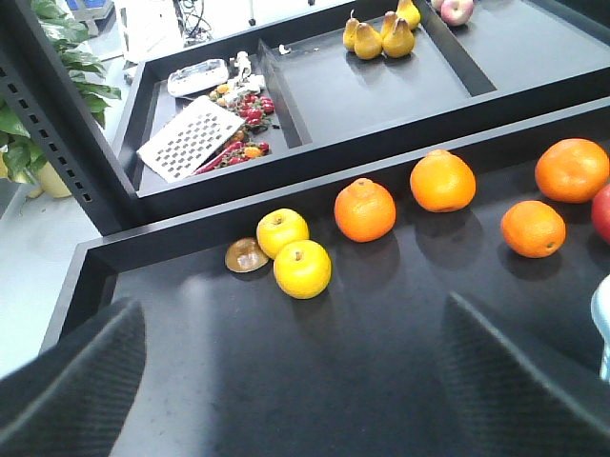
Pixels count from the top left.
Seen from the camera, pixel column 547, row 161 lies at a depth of 68 cm.
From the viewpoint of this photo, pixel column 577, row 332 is 56 cm away.
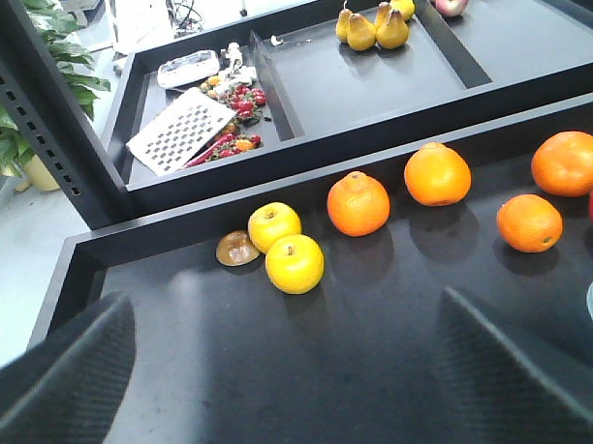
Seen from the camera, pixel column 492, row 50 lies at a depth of 106 cm.
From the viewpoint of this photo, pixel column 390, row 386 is 56 cm away.
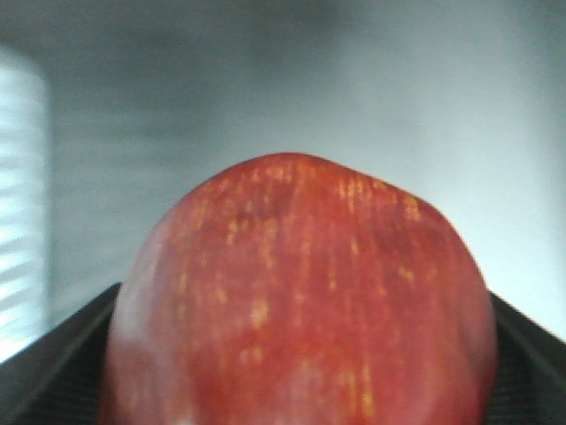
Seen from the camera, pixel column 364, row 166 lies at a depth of 30 cm.
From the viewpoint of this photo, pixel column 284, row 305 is 8 cm away.
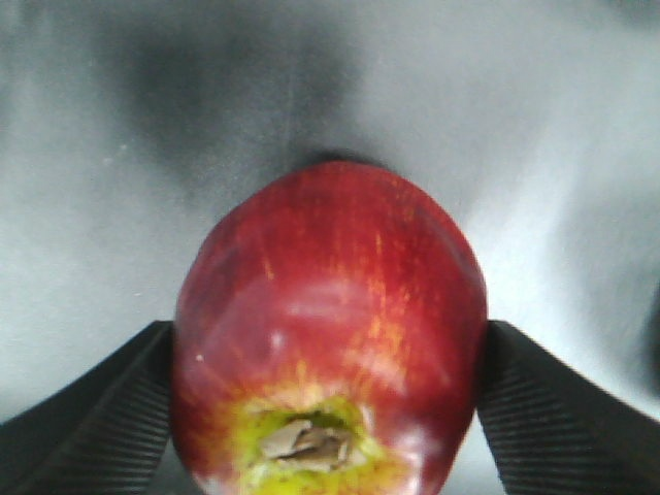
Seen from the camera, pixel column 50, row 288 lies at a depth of 18 cm.
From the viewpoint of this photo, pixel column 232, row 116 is 16 cm away.
